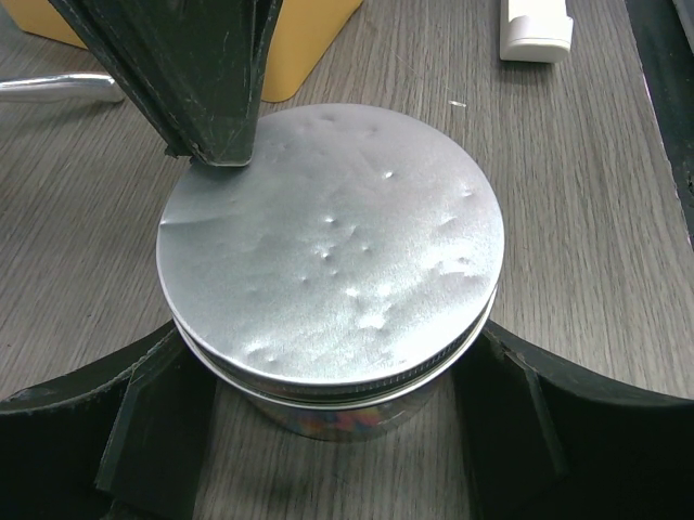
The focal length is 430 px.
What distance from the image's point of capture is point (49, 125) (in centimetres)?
21.4

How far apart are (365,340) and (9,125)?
0.772 feet

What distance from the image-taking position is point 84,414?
2.46 inches

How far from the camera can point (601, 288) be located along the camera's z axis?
0.16m

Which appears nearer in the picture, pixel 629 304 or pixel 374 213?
pixel 374 213

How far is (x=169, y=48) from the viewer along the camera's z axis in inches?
3.28

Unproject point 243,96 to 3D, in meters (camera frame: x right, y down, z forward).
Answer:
(-0.025, -0.039, 0.101)

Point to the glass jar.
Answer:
[325,416]

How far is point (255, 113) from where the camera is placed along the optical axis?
0.346 ft

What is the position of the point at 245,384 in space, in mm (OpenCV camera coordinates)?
(-22, 26, 90)

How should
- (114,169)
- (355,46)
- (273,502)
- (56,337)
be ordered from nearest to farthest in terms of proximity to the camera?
(273,502) < (56,337) < (114,169) < (355,46)

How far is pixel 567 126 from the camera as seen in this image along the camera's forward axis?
8.06 inches

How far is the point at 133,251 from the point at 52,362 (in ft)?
0.16

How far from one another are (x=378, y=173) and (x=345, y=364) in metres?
0.05

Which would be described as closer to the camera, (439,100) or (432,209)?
(432,209)

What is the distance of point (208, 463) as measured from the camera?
135 mm

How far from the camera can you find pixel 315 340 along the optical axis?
0.08 metres

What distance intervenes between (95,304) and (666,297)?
0.22m
